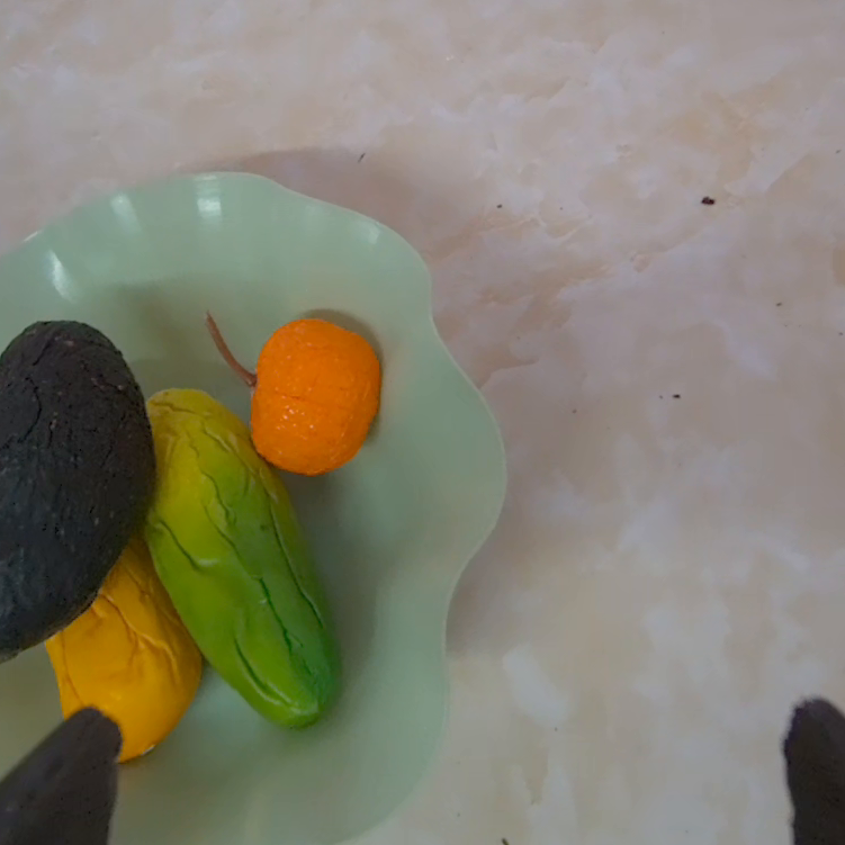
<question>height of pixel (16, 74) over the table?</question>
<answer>~0.0 cm</answer>
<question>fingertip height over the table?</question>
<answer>~17.2 cm</answer>
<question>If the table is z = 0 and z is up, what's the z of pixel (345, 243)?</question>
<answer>~5.8 cm</answer>
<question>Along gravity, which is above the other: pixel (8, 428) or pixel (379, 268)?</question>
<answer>Pixel (8, 428)</answer>
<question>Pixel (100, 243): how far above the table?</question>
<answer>~5.5 cm</answer>
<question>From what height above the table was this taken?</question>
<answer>~27.7 cm</answer>
